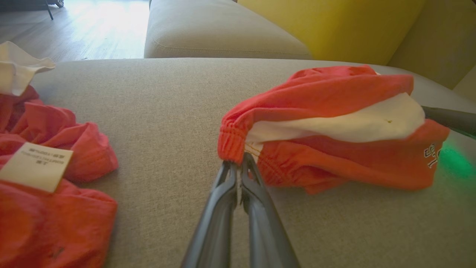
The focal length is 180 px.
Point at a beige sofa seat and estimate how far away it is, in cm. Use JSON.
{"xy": [203, 28], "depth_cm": 59.2}
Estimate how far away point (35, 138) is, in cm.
13.8
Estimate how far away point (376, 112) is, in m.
0.136
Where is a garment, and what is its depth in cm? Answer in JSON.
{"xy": [334, 129], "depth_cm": 11.7}
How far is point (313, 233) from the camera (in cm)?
13.5
